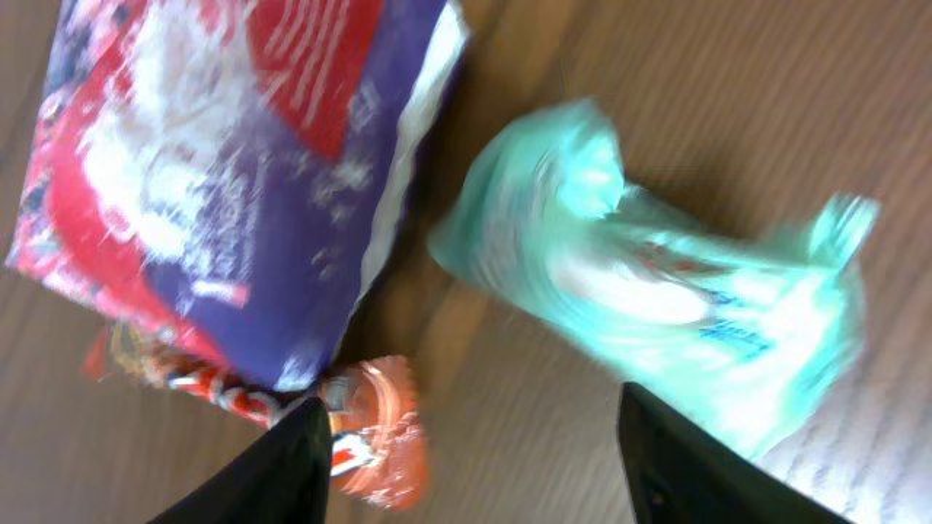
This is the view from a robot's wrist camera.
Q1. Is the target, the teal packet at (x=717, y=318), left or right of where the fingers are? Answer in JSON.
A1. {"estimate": "right"}

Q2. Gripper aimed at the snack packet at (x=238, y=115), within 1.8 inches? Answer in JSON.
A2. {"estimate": false}

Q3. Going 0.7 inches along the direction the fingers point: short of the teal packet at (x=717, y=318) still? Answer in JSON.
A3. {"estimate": true}

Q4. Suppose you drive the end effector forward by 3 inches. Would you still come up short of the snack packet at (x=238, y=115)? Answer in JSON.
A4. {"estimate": false}

